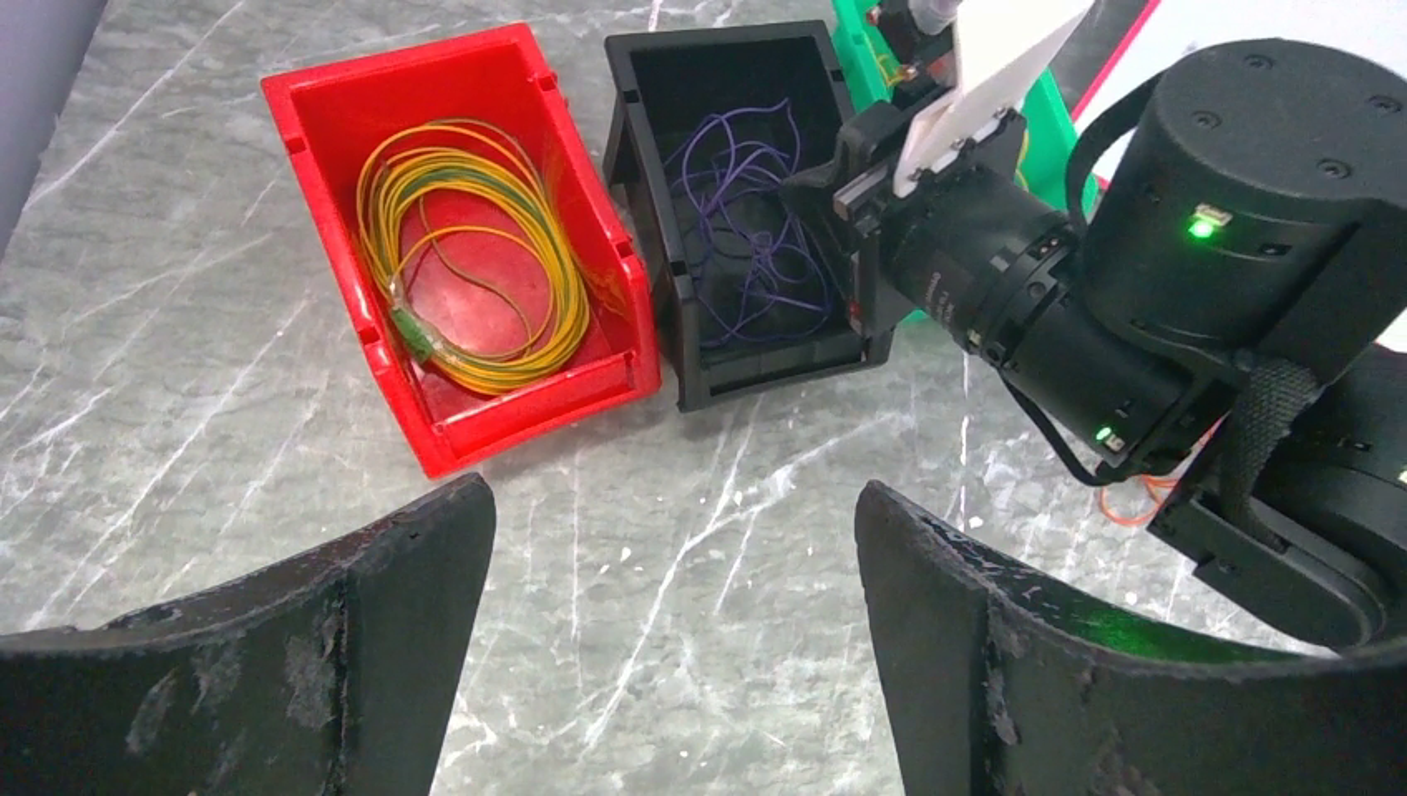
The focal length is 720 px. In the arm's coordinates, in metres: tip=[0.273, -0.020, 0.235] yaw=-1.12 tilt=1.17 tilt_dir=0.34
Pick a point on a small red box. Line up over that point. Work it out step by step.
Small red box: pixel (477, 75)
Going straight down, the gripper lands at: (581, 552)
Error right in the picture ≈ -0.067 m
Error up in the picture ≈ 0.217 m
Picture right, in the arm's axes = (cos(yaw), sin(yaw)) = (cos(-1.12), sin(-1.12)) = (0.436, -0.900)
Picture up, in the arm's axes = (-sin(yaw), cos(yaw)) = (0.900, 0.436)
Move = error right × picture right + error up × picture up = -0.067 × (0.436, -0.900) + 0.217 × (0.900, 0.436) = (0.166, 0.155) m
Target = tip + move = (0.273, -0.020) + (0.166, 0.155) = (0.439, 0.135) m
Distance to move = √(0.166² + 0.155²) = 0.227 m
Lined up to begin with (within 0.02 m)? 0.227 ≥ 0.02, so no
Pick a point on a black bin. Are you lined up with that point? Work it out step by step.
Black bin: pixel (691, 73)
Going straight down, the gripper lands at: (581, 552)
Error right in the picture ≈ 0.037 m
Error up in the picture ≈ 0.240 m
Picture right, in the arm's axes = (cos(yaw), sin(yaw)) = (cos(-1.12), sin(-1.12)) = (0.436, -0.900)
Picture up, in the arm's axes = (-sin(yaw), cos(yaw)) = (0.900, 0.436)
Move = error right × picture right + error up × picture up = 0.037 × (0.436, -0.900) + 0.240 × (0.900, 0.436) = (0.232, 0.071) m
Target = tip + move = (0.273, -0.020) + (0.232, 0.071) = (0.505, 0.051) m
Distance to move = √(0.232² + 0.071²) = 0.243 m
Lined up (within 0.02 m)? 0.243 ≥ 0.02, so no
